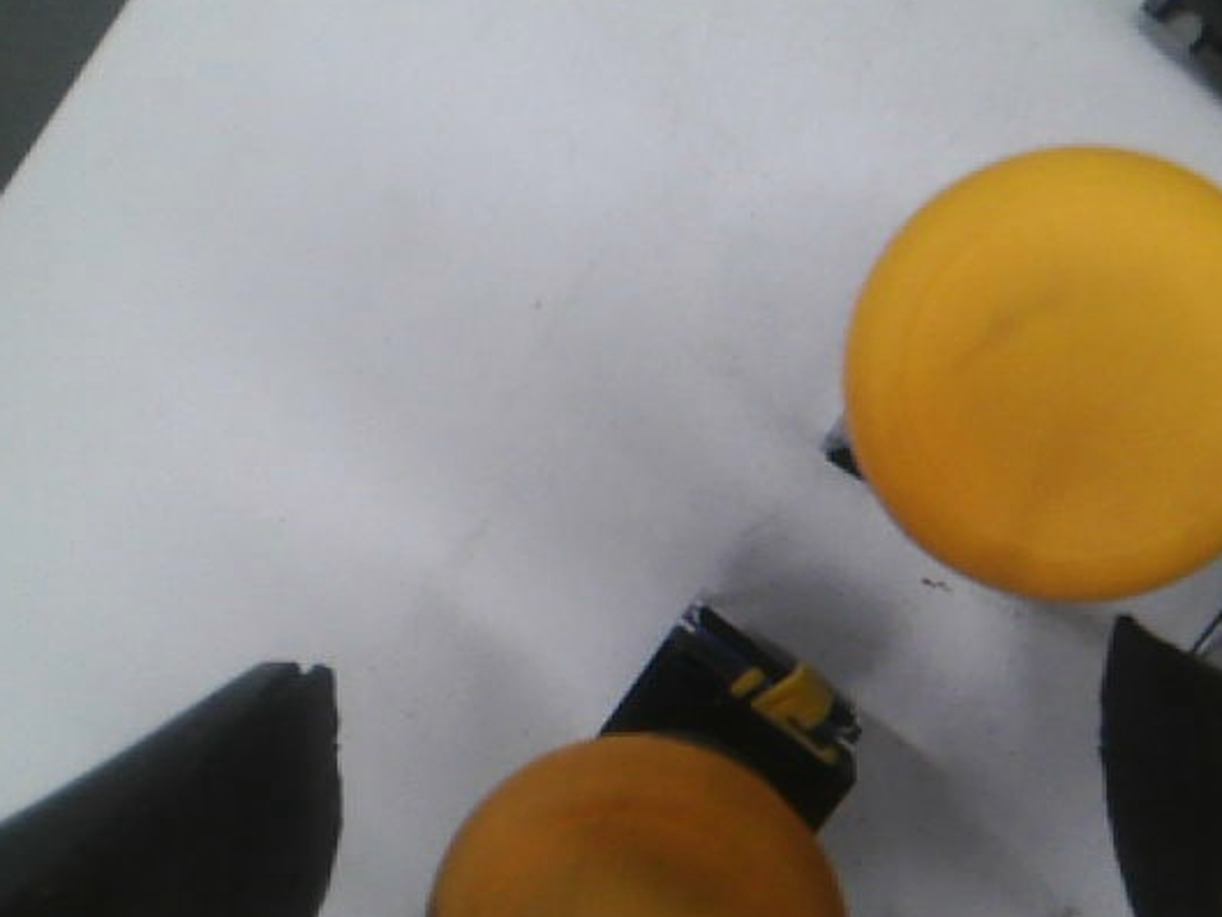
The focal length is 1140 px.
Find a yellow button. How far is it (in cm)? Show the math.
Location: (1079, 359)
Opposite edges: (1078, 148), (1078, 599)
Apparent span = 599 - 148 = 451 px
Actual span: about 3.8 cm
Depth = focal length * actual span / apparent span = 1140 * 3.8 / 451 = 9.6 cm
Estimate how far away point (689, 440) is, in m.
0.176
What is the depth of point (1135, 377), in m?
0.094
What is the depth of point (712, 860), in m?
0.100
